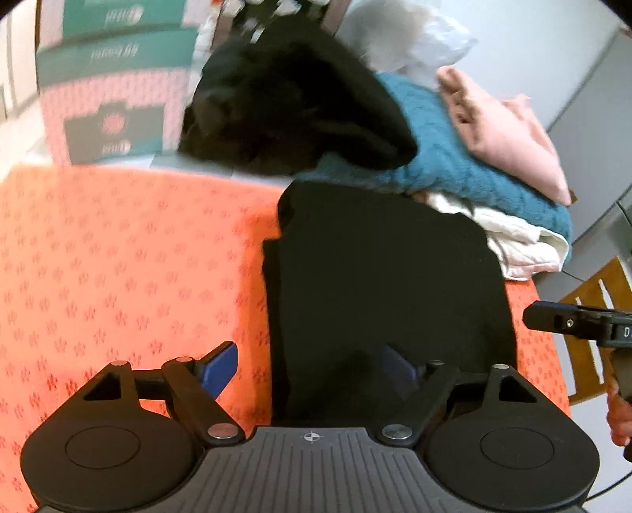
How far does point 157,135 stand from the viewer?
0.26 m

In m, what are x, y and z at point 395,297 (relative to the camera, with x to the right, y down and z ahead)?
(0.053, 0.017, 0.181)

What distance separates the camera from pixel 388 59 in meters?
0.50

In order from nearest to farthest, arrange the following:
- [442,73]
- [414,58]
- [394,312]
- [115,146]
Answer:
[394,312] → [115,146] → [442,73] → [414,58]

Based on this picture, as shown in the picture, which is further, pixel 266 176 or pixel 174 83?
pixel 266 176

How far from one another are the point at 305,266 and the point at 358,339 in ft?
0.18

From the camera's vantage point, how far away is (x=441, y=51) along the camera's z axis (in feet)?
1.42

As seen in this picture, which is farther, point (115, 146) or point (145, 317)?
point (115, 146)

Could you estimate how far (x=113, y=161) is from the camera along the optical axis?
25.0 cm

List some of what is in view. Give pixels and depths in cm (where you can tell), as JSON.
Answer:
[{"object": "black garment", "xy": [379, 276], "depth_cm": 18.6}, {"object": "orange patterned tablecloth", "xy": [119, 257], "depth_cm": 20.2}, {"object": "wooden chair", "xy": [593, 288]}]

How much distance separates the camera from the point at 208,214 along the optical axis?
0.26 meters

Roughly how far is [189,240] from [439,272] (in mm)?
201

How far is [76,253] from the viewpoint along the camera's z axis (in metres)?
0.19

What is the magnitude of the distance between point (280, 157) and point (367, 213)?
0.427 feet

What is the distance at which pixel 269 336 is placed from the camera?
0.21 m

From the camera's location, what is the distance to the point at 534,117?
0.33m

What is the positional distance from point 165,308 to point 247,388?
0.08 metres

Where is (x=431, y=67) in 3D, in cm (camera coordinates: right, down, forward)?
(25.0, -43.0, 47.4)
